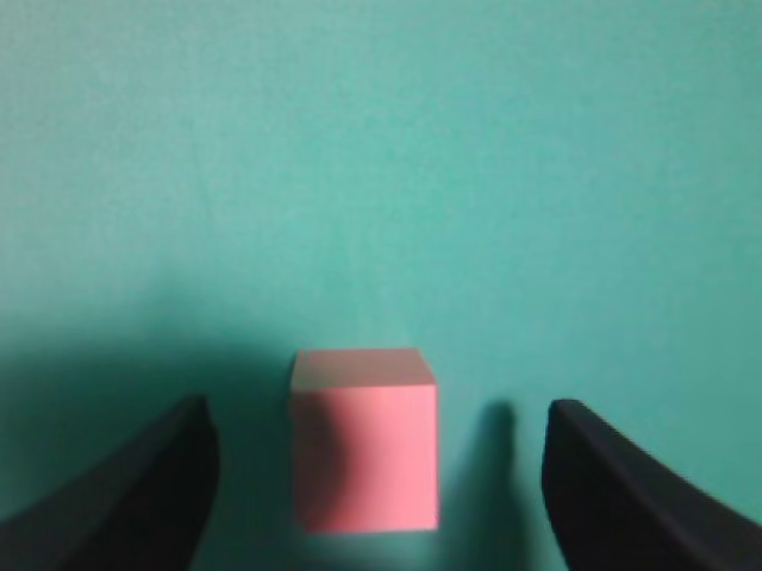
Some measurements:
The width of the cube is 0.029 meters.
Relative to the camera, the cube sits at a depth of 0.119 meters.
